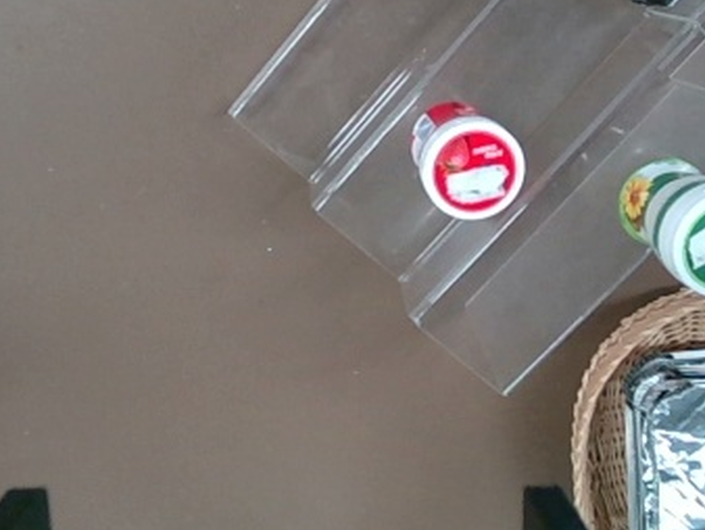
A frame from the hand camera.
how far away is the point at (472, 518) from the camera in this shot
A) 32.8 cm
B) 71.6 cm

B

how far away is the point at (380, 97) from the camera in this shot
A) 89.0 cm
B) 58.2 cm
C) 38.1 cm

B

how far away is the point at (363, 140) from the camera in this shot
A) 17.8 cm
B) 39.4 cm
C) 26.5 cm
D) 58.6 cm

D

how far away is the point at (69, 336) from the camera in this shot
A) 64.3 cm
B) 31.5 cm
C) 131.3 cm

A

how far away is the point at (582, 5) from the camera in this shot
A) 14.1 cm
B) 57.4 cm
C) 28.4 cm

B

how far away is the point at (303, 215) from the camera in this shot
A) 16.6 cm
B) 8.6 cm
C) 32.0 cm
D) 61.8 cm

D

